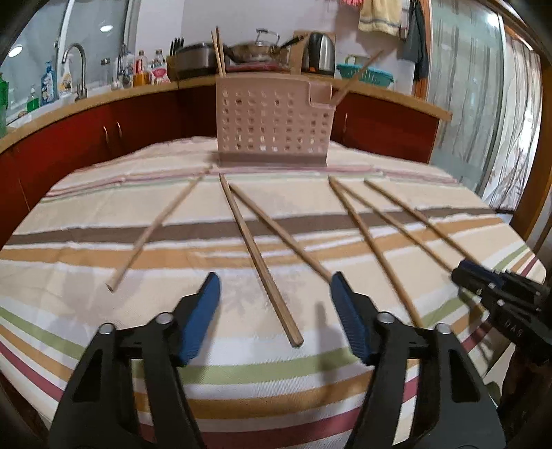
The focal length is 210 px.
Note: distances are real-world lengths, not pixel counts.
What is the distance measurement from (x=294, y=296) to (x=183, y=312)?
0.083 m

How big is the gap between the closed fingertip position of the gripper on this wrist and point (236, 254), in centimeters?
5.3

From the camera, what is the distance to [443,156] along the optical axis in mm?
1145

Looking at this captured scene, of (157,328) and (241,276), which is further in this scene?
(241,276)

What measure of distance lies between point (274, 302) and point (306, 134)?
257 millimetres

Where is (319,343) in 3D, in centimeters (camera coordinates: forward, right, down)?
(11.3, 2.6, 7.3)

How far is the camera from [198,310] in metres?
0.084

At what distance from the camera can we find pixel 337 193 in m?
0.268

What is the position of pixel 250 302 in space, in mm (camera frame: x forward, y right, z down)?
(136, -17, 53)

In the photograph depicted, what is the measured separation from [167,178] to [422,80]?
1.293 metres

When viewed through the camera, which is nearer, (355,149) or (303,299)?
(303,299)

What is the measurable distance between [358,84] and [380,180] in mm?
446

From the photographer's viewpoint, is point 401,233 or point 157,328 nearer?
point 157,328

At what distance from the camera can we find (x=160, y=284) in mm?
138

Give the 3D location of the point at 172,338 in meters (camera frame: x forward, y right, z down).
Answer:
(0.065, -0.039, 0.043)

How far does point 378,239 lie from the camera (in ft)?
0.651

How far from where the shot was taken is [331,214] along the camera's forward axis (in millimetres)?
228

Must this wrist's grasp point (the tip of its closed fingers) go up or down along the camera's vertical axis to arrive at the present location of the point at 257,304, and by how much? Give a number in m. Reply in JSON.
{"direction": "down", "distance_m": 0.019}

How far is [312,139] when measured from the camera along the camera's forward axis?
31.5cm

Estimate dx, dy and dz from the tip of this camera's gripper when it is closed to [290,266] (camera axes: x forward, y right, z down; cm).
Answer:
(3.4, 1.1, -0.1)

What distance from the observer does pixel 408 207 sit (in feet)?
0.810

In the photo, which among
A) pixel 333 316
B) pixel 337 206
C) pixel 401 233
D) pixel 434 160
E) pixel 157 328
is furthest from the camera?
pixel 434 160

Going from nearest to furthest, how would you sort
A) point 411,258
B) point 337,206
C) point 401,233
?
point 411,258, point 401,233, point 337,206

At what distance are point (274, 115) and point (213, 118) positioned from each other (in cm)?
66.1

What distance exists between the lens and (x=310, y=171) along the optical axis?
1.059ft

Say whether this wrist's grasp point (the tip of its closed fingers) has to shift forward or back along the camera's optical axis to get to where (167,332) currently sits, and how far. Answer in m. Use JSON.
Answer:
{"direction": "back", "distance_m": 0.065}

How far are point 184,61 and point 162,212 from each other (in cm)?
105.4
